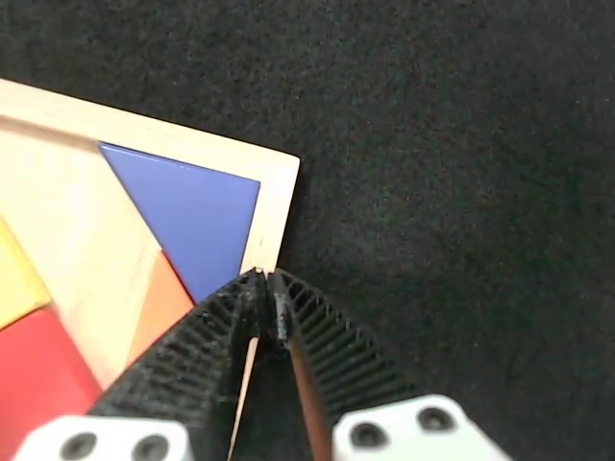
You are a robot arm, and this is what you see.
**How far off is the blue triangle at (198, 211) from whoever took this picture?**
13.5 centimetres

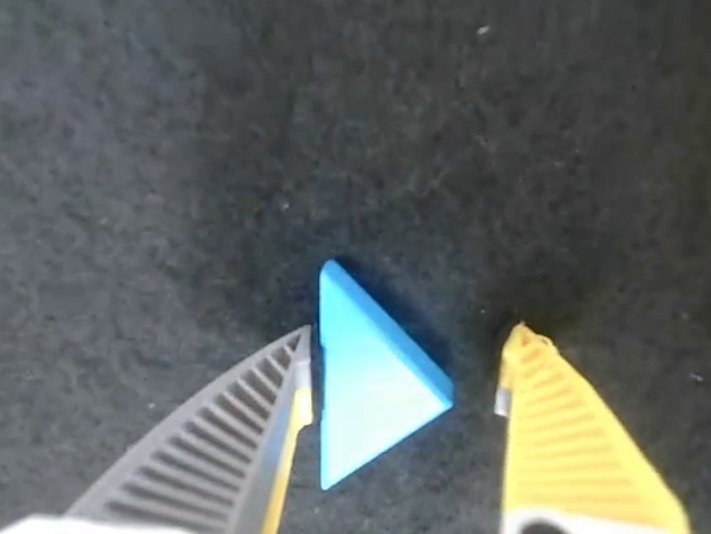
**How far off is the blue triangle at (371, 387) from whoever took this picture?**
11.0 centimetres

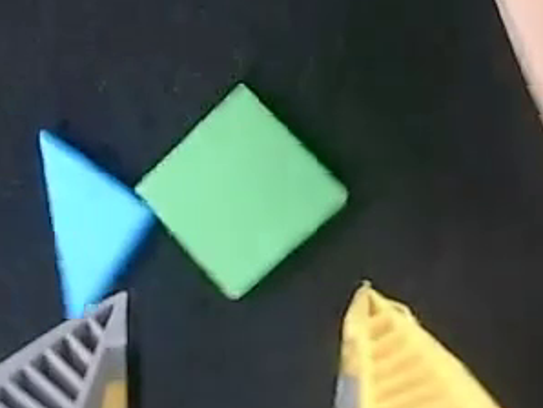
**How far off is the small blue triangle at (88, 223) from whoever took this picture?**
19.2 centimetres

